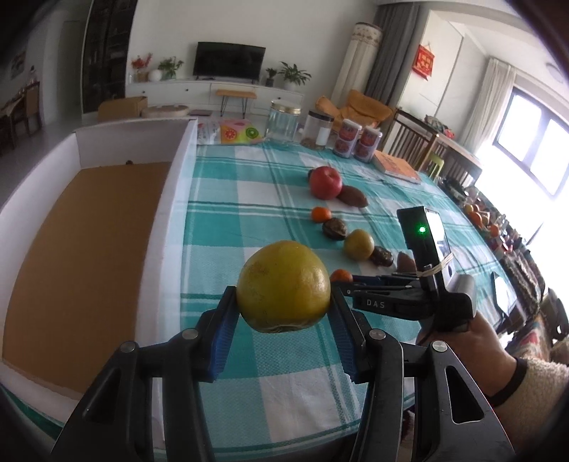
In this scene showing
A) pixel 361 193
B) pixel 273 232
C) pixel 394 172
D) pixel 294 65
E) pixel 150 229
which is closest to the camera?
pixel 150 229

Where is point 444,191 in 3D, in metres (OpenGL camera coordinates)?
(0.845, 0.225, -0.895)

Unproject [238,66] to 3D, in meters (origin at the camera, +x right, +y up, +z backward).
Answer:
(-0.545, 2.093, -2.106)

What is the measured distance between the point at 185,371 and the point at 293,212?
0.347 metres

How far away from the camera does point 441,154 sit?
242.9cm

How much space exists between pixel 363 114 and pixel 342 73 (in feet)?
2.444

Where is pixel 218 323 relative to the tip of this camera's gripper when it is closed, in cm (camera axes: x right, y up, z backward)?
(-2.7, -0.2, 4.6)

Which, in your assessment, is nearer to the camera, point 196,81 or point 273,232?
point 273,232

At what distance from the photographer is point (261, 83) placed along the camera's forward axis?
2.339 meters

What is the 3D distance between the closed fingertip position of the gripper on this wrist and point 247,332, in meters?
0.120

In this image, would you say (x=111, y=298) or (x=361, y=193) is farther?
(x=361, y=193)

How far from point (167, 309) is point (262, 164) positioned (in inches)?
16.32

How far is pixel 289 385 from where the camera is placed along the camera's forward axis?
0.612 ft

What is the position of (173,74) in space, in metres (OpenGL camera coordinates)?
(-1.355, 2.006, -1.942)

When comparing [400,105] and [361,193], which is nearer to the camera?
[361,193]

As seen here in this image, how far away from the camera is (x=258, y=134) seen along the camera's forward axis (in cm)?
54.5

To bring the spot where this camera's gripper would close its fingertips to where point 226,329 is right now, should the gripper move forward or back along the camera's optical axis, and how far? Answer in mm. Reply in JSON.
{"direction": "back", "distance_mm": 41}

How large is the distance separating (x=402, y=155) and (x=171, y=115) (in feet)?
8.682

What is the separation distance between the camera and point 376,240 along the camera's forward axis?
0.388m

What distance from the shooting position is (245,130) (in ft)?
1.758

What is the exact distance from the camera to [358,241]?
31.3 centimetres

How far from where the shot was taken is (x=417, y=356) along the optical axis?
0.208 feet

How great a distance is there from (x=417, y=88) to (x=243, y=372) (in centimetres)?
305.3

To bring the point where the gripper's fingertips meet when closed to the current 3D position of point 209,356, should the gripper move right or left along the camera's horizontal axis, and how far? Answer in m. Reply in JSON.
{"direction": "left", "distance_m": 0.026}

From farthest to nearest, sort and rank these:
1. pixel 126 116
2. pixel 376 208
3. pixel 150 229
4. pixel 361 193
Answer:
1. pixel 126 116
2. pixel 376 208
3. pixel 361 193
4. pixel 150 229

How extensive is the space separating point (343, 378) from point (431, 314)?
12.1cm

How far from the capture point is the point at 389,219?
456 millimetres
